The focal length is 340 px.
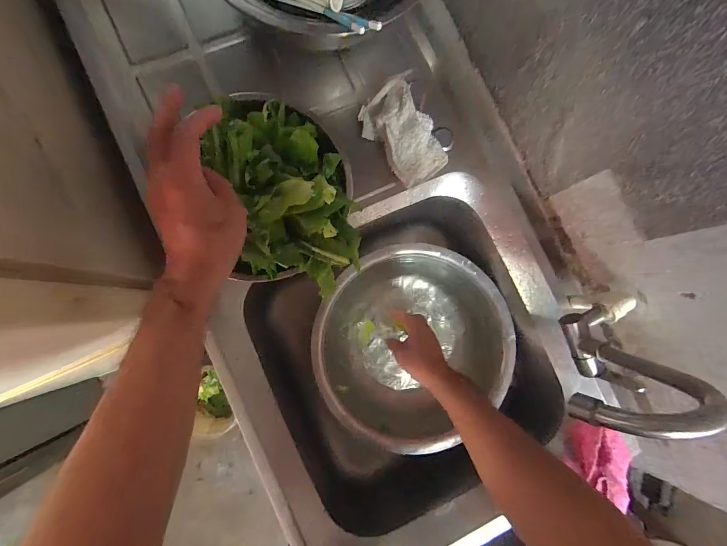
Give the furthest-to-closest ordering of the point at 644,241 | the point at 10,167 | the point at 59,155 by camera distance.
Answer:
the point at 644,241, the point at 59,155, the point at 10,167

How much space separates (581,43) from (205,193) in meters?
0.419

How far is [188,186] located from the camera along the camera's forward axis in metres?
0.263

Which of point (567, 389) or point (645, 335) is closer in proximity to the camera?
point (645, 335)

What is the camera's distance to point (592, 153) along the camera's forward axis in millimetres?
421

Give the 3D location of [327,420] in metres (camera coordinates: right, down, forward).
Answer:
(-0.066, 0.265, 0.618)

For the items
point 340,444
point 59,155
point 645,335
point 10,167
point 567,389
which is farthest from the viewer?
point 340,444

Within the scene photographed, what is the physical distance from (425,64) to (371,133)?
15.2 centimetres

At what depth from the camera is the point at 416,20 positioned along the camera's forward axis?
0.534m

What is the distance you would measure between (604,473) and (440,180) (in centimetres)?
47.1

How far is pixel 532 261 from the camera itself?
1.744ft

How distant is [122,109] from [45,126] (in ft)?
0.382

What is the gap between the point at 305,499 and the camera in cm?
47.9

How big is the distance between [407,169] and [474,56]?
217mm

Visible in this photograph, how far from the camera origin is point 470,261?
59.0cm

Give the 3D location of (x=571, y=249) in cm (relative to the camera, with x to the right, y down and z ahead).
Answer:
(30.8, -3.5, 52.0)

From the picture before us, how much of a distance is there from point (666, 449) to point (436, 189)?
50.7 cm

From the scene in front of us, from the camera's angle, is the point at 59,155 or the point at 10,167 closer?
the point at 10,167

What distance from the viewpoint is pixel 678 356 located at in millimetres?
436

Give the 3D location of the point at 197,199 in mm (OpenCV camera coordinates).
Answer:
(-133, -59, 267)

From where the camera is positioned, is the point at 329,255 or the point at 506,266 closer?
the point at 329,255

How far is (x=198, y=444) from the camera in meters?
1.159

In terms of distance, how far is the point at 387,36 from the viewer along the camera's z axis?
52.8cm
